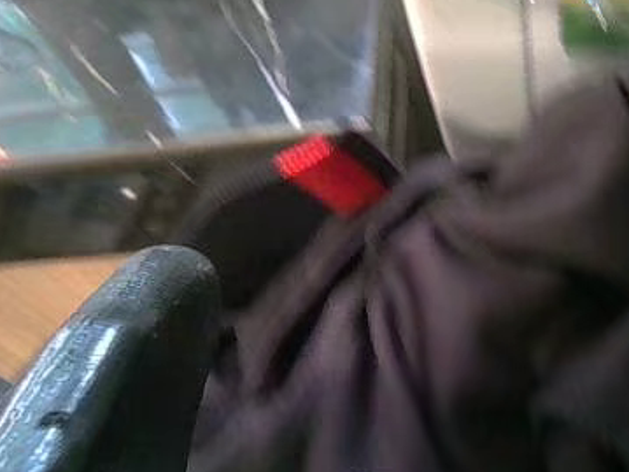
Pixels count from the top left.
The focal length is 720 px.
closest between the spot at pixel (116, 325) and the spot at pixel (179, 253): the spot at pixel (116, 325)
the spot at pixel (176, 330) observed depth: 0.083 m
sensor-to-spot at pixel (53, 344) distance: 0.079 m
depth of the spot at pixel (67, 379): 0.069 m
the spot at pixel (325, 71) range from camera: 0.373 m
